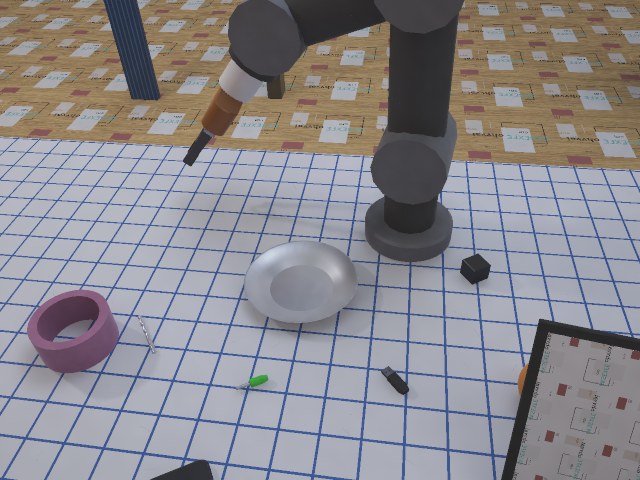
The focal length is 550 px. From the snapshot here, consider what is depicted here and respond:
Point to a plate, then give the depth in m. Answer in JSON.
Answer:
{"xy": [301, 281], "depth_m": 0.795}

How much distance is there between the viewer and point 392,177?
741 mm

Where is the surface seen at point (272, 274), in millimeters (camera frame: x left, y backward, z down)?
(69, -805, 50)

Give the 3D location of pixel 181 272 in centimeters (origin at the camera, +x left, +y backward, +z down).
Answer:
(20.7, -82.3, 4.9)

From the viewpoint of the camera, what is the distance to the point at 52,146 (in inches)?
43.52

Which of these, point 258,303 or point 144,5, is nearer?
point 258,303

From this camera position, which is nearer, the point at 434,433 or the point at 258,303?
the point at 434,433

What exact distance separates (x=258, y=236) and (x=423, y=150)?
1.019 ft

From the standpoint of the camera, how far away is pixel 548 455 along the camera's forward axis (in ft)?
1.729

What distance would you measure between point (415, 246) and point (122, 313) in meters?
0.426

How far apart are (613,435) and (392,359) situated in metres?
0.261

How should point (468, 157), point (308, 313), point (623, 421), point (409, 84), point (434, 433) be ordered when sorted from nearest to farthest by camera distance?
point (623, 421), point (434, 433), point (409, 84), point (308, 313), point (468, 157)

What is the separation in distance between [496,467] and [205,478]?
12.15 inches

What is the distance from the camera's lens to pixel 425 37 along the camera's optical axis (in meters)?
0.625

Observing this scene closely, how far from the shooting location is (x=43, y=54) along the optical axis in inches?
117.10

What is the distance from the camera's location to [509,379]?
0.666 m

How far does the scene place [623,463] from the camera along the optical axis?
50.8 cm

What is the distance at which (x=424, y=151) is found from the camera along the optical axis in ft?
2.298
